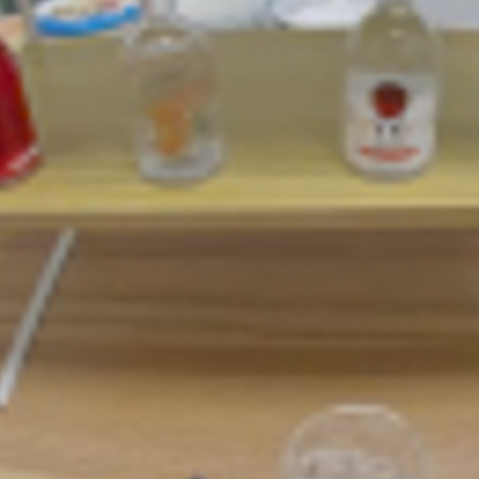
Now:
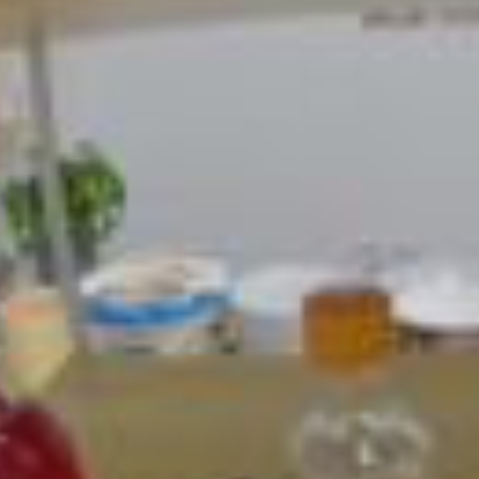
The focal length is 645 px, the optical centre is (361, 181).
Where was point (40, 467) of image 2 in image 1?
out of view
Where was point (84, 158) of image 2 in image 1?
out of view
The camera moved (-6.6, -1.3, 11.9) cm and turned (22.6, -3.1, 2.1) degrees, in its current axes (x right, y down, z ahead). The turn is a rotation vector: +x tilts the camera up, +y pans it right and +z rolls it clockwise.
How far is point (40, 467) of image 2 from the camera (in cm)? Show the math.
Same point in image 1: out of view, so can't triangulate
Depth ≈ 12.9 cm
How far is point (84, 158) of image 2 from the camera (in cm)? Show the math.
Same point in image 1: out of view, so can't triangulate
Depth ≈ 129.2 cm
